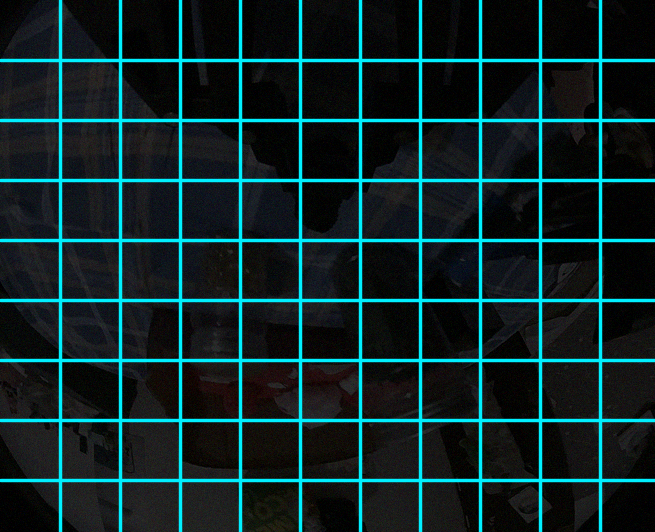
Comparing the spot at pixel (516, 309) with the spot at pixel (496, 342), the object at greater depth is the spot at pixel (496, 342).
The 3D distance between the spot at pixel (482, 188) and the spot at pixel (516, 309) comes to 0.33 m.
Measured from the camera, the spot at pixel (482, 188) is 0.16 m away.
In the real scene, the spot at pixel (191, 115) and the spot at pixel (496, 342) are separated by 0.65 m, point to point.
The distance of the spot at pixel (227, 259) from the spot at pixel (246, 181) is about 0.04 m.
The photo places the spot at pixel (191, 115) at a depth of 0.07 m.
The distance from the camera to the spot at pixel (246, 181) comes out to 0.13 m.
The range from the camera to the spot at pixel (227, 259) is 0.13 m.
